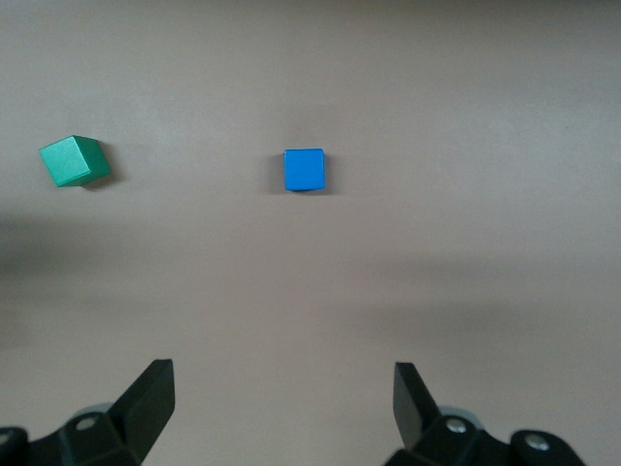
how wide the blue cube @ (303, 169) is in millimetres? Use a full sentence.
The real width of the blue cube @ (303, 169) is roughly 53 mm.
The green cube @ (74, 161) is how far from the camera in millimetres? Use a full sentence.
The estimated depth of the green cube @ (74, 161) from the camera is 455 mm.
